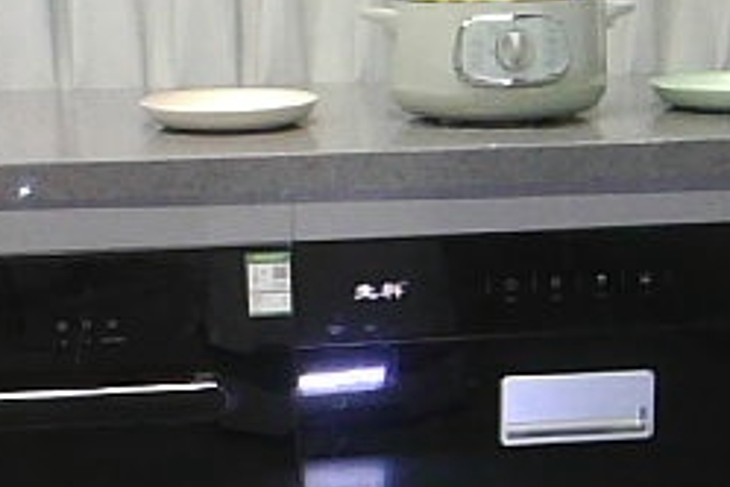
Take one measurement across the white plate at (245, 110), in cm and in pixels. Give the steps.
Real size: about 17.5 cm
Edge pixels: (145, 110), (309, 110)
Size in the image = 309 - 145 = 164 px
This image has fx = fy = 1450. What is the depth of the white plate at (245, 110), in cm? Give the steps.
Depth = focal length * real size / size in the image = 1450 * 17.5 / 164 = 154.7 cm
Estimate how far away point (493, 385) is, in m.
1.50
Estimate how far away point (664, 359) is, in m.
1.52
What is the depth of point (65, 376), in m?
1.44
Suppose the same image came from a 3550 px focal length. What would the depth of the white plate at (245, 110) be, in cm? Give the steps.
Depth = focal length * real size / size in the image = 3550 * 17.5 / 164 = 378.8 cm
